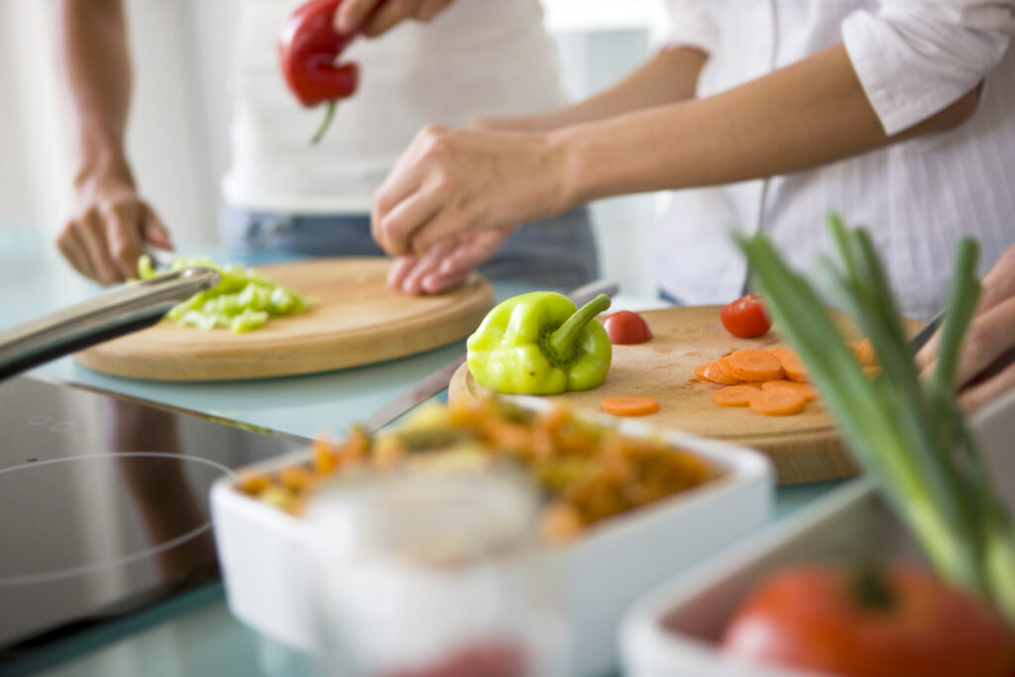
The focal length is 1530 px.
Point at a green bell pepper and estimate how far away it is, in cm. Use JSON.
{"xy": [541, 345], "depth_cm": 91.7}
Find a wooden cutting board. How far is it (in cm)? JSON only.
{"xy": [696, 403], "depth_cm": 86.6}
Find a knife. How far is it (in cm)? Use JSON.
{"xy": [450, 368], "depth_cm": 97.0}
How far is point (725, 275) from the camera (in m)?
1.195
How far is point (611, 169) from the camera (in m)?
0.999
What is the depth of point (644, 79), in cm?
131.4
